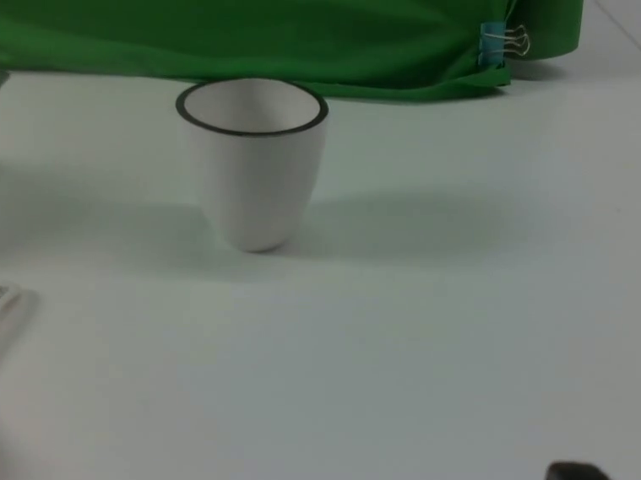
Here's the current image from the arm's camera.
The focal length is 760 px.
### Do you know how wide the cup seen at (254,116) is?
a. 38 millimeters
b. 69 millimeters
b

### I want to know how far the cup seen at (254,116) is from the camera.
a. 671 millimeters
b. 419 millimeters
b

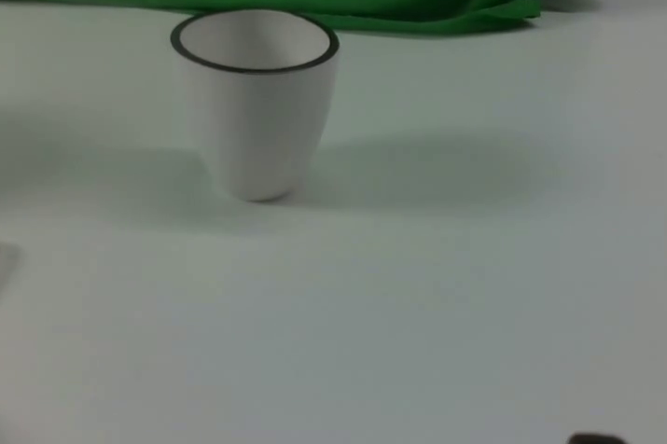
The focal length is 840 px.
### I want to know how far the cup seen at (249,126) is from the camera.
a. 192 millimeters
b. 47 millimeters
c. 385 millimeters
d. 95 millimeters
c

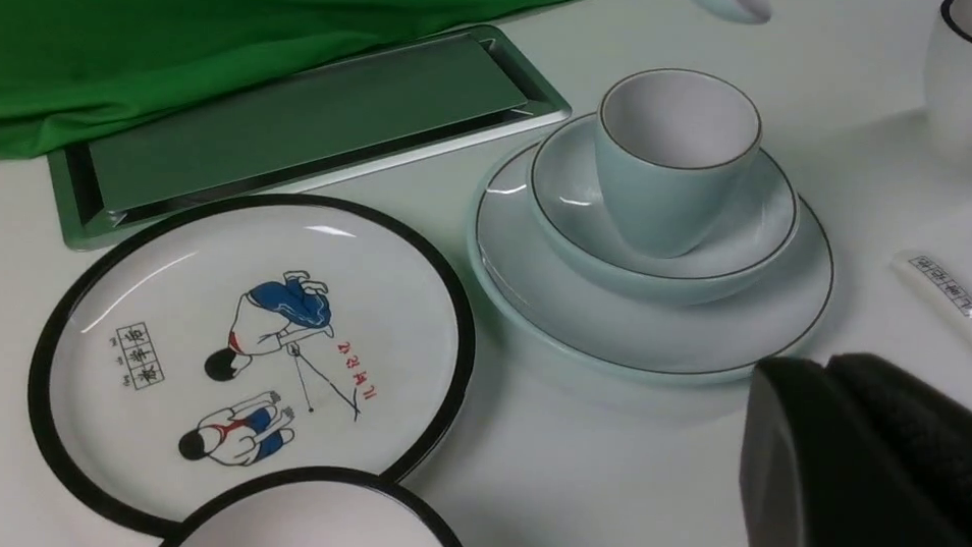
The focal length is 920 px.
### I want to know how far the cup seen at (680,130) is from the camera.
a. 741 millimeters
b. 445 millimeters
b

